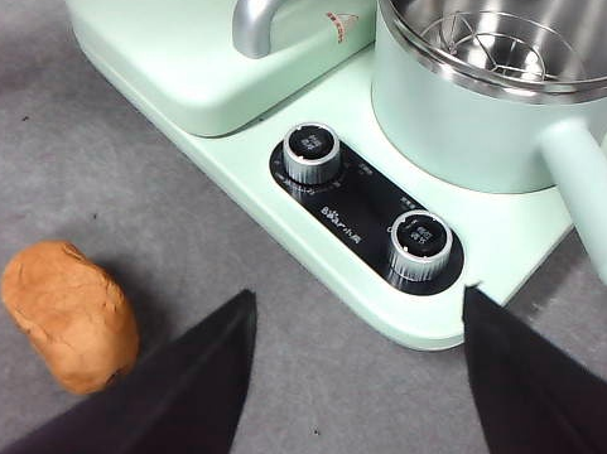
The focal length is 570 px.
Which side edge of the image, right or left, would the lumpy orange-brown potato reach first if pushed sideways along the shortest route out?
left
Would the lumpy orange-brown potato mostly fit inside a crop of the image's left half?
yes
